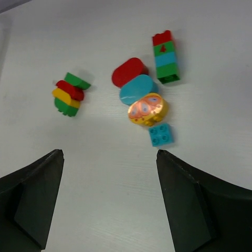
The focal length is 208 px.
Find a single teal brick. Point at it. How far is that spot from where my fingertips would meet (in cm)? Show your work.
Where the fingertips would meet: at (108, 154), depth ≈ 14.9 cm
Single teal brick: at (160, 135), depth ≈ 32.7 cm
Forward = object depth − fingertip depth = 32.7 − 14.9 = 17.8 cm
Right of the fingertips ≈ 8.1 cm
Down from the fingertips ≈ -0.5 cm
Total distance = √(forward² + right² + down²) = √(17.8² + 8.1² + (-0.5)²) = 19.6 cm
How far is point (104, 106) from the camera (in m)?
0.411
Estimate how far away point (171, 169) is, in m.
0.112
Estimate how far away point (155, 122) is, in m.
0.343
